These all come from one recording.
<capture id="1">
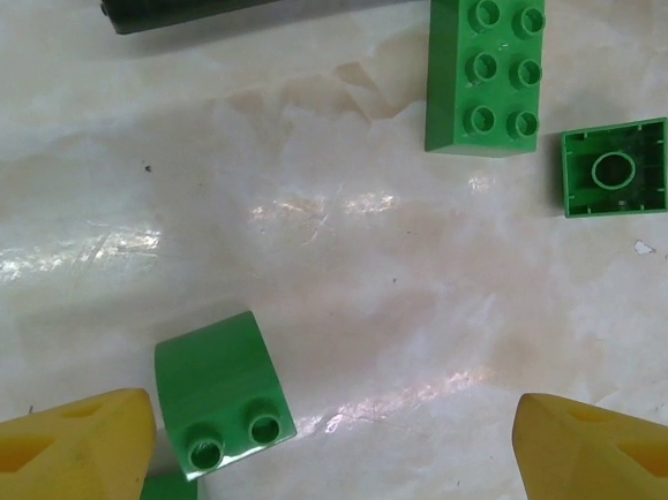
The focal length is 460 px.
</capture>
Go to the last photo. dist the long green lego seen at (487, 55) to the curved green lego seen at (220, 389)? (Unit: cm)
12.4 centimeters.
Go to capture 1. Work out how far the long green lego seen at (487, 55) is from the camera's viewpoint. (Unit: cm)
13.8 centimeters.
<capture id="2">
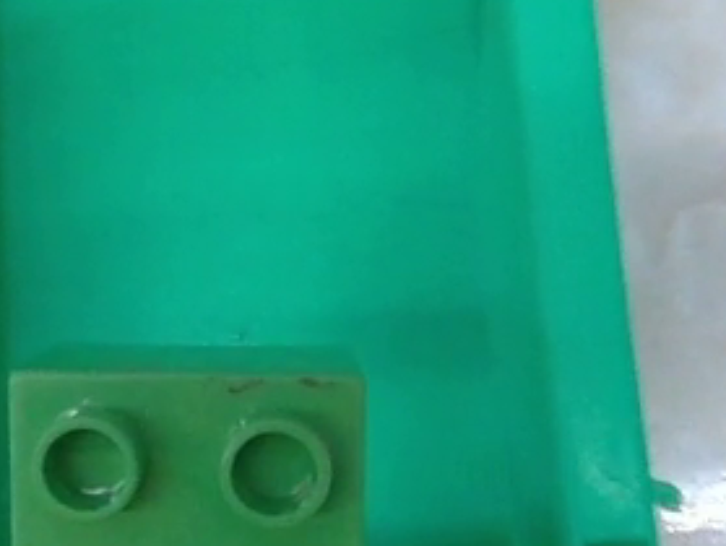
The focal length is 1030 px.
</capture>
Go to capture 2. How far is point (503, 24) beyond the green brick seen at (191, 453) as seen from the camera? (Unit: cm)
4.4 centimeters.
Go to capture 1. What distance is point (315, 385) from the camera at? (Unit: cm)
15.6 centimeters.
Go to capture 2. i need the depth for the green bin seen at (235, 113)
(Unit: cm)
20.5 centimeters.
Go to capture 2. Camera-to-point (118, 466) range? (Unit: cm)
8.7 centimeters.
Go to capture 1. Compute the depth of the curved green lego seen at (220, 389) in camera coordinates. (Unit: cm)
11.7 centimeters.
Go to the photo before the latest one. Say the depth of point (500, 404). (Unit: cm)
17.8 centimeters.
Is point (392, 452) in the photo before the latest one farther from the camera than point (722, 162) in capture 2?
No.
